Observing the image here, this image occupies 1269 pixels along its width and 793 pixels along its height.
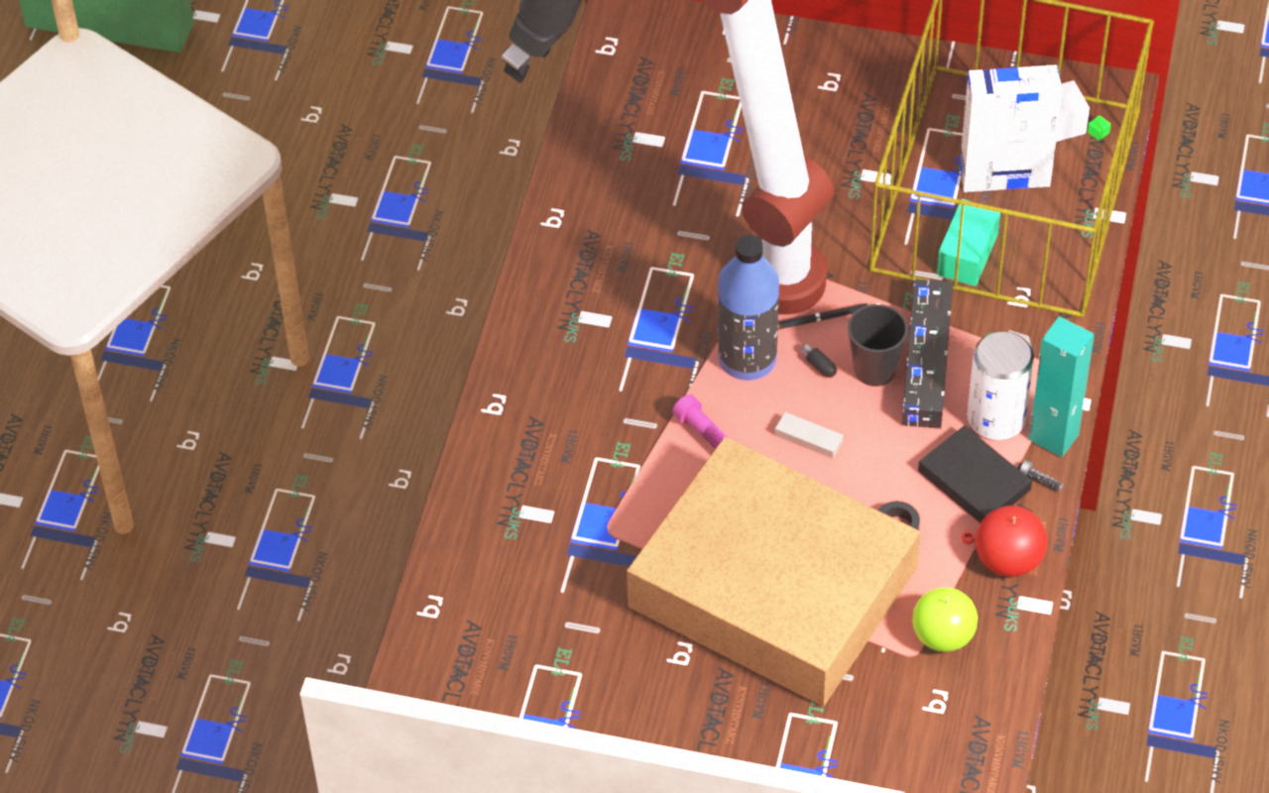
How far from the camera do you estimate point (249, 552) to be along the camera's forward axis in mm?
4841

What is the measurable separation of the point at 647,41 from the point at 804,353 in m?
0.523

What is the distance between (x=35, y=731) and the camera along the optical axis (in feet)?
15.331

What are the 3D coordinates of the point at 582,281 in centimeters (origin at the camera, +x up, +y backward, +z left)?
(13.4, -392.7, 6.0)

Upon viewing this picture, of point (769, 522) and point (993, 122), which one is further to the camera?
point (993, 122)

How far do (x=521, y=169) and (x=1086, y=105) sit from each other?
143.1 cm

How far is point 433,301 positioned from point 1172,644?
122.4 cm

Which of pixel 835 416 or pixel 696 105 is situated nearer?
pixel 835 416

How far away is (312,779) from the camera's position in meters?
4.620

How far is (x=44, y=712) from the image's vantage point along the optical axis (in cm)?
469.0

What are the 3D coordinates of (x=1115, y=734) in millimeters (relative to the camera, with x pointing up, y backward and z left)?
(-464, -4639, -661)

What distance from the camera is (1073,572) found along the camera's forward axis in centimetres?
479.6

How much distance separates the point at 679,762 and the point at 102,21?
8.052 feet

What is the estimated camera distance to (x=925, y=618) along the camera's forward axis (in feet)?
11.742

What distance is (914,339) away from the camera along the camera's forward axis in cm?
382.1

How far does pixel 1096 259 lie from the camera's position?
12.876 feet

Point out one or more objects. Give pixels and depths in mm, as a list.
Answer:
- plug [819, 361]: 3826 mm

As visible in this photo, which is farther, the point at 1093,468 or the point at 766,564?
the point at 1093,468
